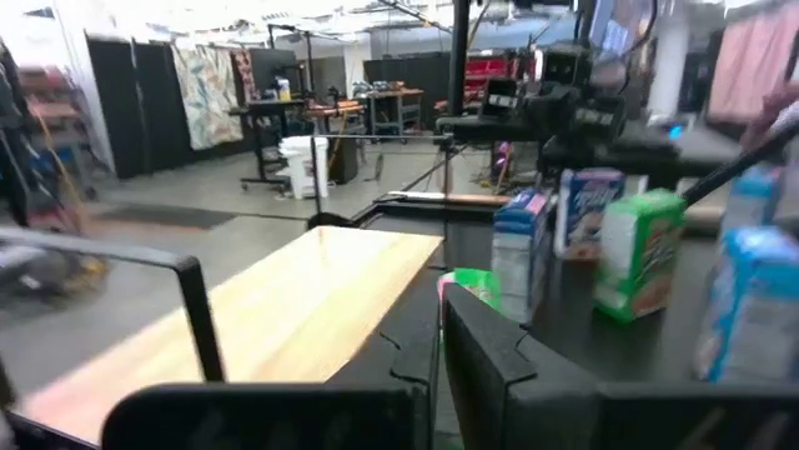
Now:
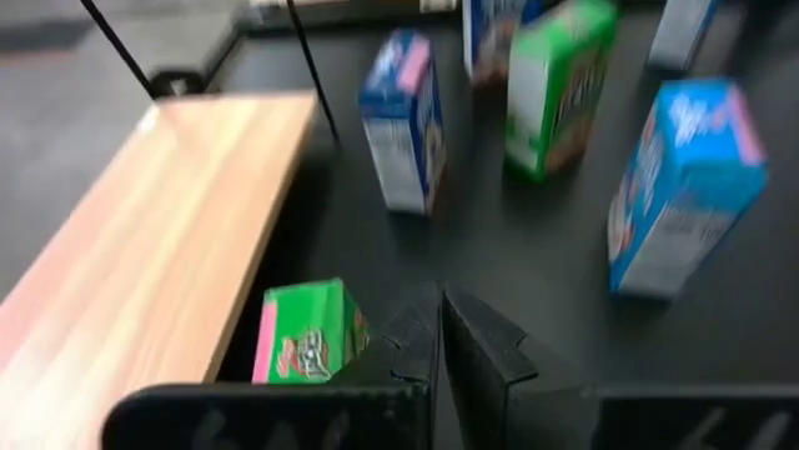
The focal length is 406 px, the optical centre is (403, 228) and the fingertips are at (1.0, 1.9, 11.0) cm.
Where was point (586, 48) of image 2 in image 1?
[661, 216]
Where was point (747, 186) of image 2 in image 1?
out of view
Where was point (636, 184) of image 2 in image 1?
[716, 306]
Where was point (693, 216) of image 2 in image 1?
[770, 308]
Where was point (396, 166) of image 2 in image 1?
[512, 271]
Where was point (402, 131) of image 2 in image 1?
[523, 245]
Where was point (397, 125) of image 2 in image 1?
[521, 239]
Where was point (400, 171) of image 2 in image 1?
[514, 276]
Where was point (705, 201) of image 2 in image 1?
[776, 294]
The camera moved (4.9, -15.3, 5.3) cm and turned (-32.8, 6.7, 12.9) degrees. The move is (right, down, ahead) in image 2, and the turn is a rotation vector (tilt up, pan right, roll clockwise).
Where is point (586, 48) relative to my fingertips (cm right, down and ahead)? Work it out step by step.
In image 1: (661, 216)
Lens distortion: small
With the camera's turn undone = (661, 216) rotated by (32.8, -6.7, -12.9) degrees = (613, -108)
Disparity in y = -108 - 48 = -156 px
Pixels from centre = -108 - 228 = -336 px
Depth = (focal length * move down - pixels from centre * move ahead) / disparity = (406 * (-15.3) - (-336) * 5.3) / (-156) = (-6211.8 - (-1780.8)) / (-156) = -4431 / (-156) = 28.4 cm
Right of the camera: about 13.0 cm
Down from the camera: about -12.8 cm
From the fingertips = (right, down, depth) - fingertips = (13.0, -12.8, 28.4) - (1.0, 1.9, 11.0) = (12.0, -14.7, 17.4) cm
Would closing now pinch that exact spot? no
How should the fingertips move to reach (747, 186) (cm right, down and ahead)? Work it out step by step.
In image 1: out of view, so can't triangulate
Depth: about 19.2 cm
Right of the camera: about 16.5 cm
Down from the camera: about -2.0 cm
From the fingertips = (right, down, depth) - fingertips = (16.5, -2.0, 19.2) - (1.0, 1.9, 11.0) = (15.5, -3.9, 8.2) cm
Would closing now pinch that exact spot? no
